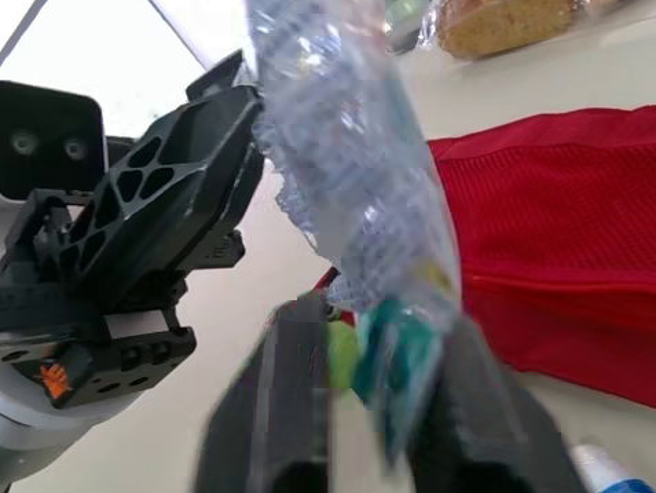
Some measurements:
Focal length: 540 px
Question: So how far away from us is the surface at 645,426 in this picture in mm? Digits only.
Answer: 209

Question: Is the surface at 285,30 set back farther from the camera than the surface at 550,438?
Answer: yes

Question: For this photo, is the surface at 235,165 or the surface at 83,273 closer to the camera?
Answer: surface at 235,165

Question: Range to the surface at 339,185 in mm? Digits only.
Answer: 82

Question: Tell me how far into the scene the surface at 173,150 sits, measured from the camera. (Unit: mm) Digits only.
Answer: 123

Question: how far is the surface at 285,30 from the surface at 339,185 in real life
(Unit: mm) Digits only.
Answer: 28

